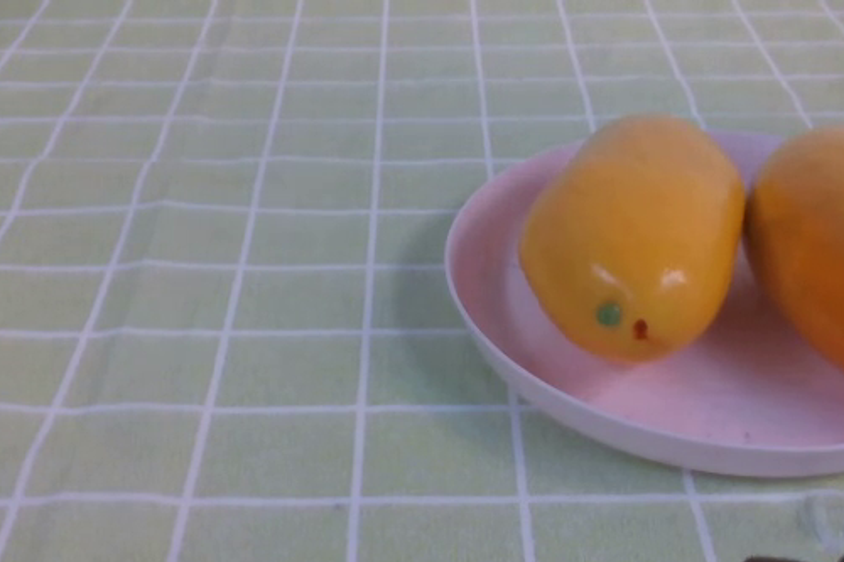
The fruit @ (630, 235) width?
Approximately 0.064 metres
